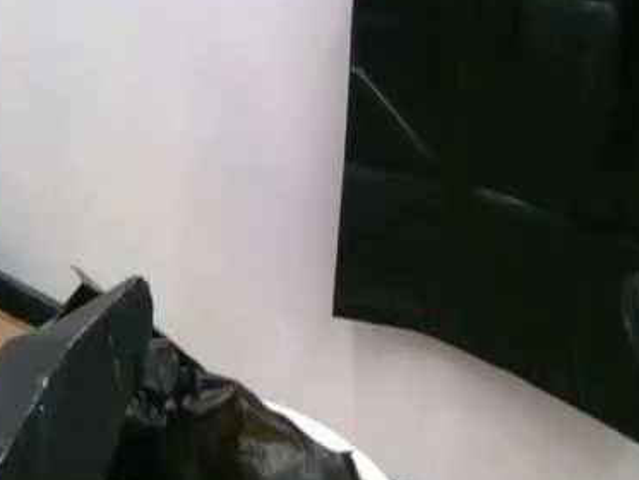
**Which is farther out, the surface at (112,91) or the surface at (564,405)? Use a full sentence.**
Between the surface at (564,405) and the surface at (112,91), the one that lies farther from the camera is the surface at (112,91).

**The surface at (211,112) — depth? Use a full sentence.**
The range from the camera to the surface at (211,112) is 59.2cm.

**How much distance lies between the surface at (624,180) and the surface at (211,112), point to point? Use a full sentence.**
distance from the surface at (624,180) to the surface at (211,112) is roughly 39.1cm

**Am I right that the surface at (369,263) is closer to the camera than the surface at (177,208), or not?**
Yes

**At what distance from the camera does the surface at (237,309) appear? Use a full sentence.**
The surface at (237,309) lies at roughly 64.5cm from the camera.

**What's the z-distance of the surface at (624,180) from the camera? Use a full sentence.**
Seen from the camera, the surface at (624,180) lies at a depth of 39.8cm.

